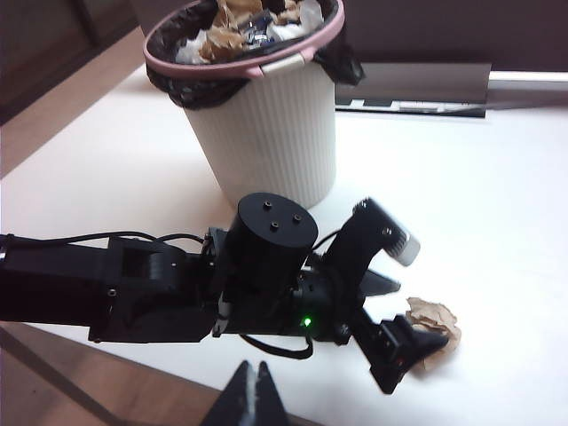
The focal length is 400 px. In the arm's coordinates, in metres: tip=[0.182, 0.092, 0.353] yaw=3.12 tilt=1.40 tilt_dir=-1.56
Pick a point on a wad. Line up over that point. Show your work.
Wad: at (436, 322)
Going straight down, the gripper lands: below the picture
Gap right in the picture ≈ 0.098 m
Gap up in the picture ≈ 0.196 m
Picture right, in the arm's axes = (cos(yaw), sin(yaw)) = (cos(3.12), sin(3.12)) = (-1.000, 0.022)
Picture up, in the arm's axes = (-sin(yaw), cos(yaw)) = (-0.022, -1.000)
Move = gap right × picture right + gap up × picture up = 0.098 × (-1.000, 0.022) + 0.196 × (-0.022, -1.000) = (-0.102, -0.194) m
Target = tip + move = (0.182, 0.092) + (-0.102, -0.194) = (0.080, -0.102) m
Length of the move = √((-0.102)² + (-0.194)²) = 0.219 m
Lined up before moving (within 0.02 m)? 0.219 ≥ 0.02, so no
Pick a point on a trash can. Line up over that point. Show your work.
Trash can: at (274, 133)
Going straight down, the gripper lands: below the picture
Gap right in the picture ≈ -0.049 m
Gap up in the picture ≈ 0.383 m
Picture right, in the arm's axes = (cos(yaw), sin(yaw)) = (cos(3.12), sin(3.12)) = (-1.000, 0.022)
Picture up, in the arm's axes = (-sin(yaw), cos(yaw)) = (-0.022, -1.000)
Move = gap right × picture right + gap up × picture up = -0.049 × (-1.000, 0.022) + 0.383 × (-0.022, -1.000) = (0.041, -0.384) m
Target = tip + move = (0.182, 0.092) + (0.041, -0.384) = (0.223, -0.292) m
Length of the move = √(0.041² + (-0.384)²) = 0.386 m
Lined up before moving (within 0.02 m)? 0.386 ≥ 0.02, so no
